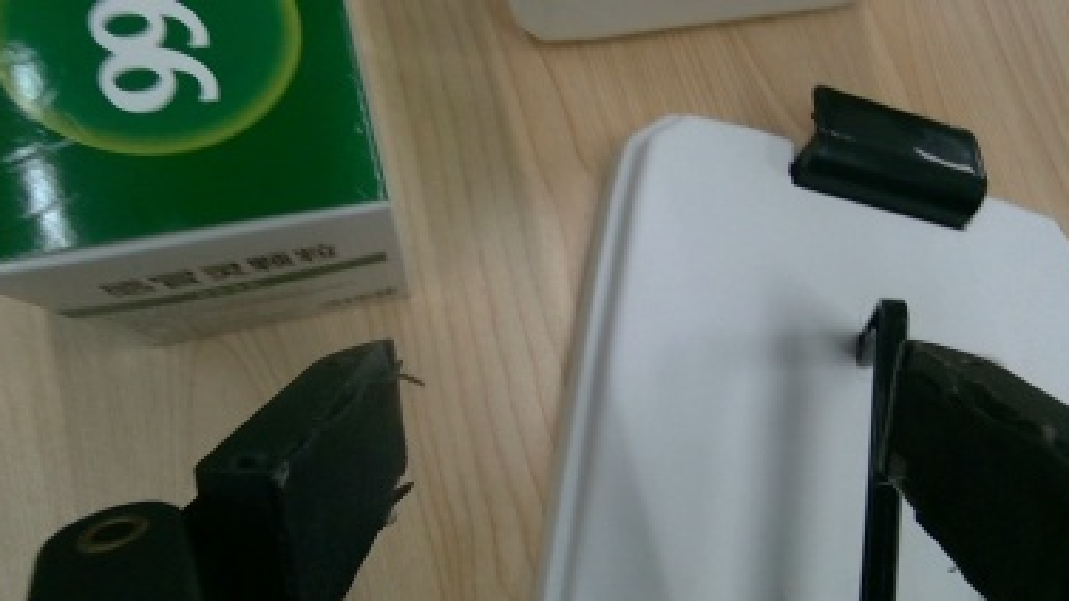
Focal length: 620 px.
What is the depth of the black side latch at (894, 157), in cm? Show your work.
Actual span ≈ 3.2 cm
Edges: (881, 204), (908, 114)
Span in pixels = √((908 - 881)² + (204 - 114)²) = 94 px
Distance from the camera = focal length × actual span / span in pixels = 620 × 3.2 / 94 = 21.1 cm
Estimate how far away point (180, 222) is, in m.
0.114
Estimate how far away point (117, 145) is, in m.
0.114
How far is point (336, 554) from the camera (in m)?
0.074
